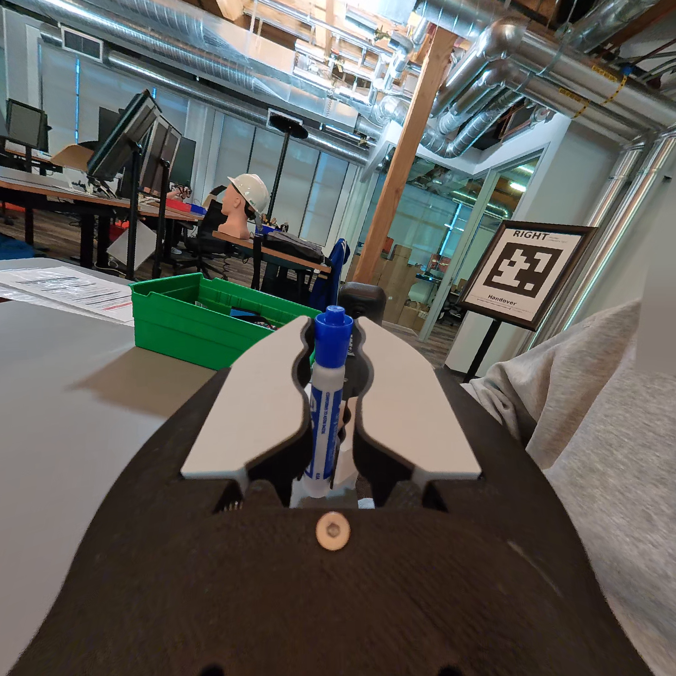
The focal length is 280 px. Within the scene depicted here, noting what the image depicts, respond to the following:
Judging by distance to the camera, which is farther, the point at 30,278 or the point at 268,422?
the point at 30,278

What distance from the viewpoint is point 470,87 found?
2492mm

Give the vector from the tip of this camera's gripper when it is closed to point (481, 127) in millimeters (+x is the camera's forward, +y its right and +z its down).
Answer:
(2959, 1571, -2297)

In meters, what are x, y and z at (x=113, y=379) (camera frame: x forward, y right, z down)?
(0.372, -0.294, 0.054)

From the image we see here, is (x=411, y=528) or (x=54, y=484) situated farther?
(x=54, y=484)

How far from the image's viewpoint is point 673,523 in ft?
0.626

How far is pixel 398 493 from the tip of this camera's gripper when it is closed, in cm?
9.6

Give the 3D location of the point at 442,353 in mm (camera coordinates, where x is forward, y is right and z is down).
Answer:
(3980, 1460, 220)

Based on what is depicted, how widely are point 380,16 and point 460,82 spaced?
777mm

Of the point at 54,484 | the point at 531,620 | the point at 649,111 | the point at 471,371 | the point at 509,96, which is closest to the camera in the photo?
the point at 531,620

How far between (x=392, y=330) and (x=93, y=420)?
14.212 feet

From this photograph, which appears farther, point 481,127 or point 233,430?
point 481,127

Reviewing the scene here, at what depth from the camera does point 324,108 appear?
4.439m

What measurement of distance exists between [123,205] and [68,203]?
456 mm

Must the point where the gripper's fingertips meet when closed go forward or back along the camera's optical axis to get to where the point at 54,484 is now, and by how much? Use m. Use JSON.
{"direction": "forward", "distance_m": 0.090}

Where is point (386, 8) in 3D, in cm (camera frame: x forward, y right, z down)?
(204.3, 34.9, -237.0)

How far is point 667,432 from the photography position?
0.217 meters

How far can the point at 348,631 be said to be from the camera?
0.130 feet

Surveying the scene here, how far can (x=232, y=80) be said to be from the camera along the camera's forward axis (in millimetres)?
4353

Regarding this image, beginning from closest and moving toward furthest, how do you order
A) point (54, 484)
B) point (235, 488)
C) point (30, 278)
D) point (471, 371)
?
point (235, 488)
point (54, 484)
point (30, 278)
point (471, 371)

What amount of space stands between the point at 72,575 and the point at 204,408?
0.124 ft

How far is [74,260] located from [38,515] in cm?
370.5

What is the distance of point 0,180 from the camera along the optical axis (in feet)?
5.051

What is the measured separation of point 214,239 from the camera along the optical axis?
3.457 meters

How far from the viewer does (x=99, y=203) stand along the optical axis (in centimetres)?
217.1

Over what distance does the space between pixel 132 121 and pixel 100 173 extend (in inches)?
7.77

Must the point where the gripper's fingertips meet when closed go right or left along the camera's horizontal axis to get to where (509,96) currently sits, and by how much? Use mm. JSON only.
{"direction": "right", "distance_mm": 1582}
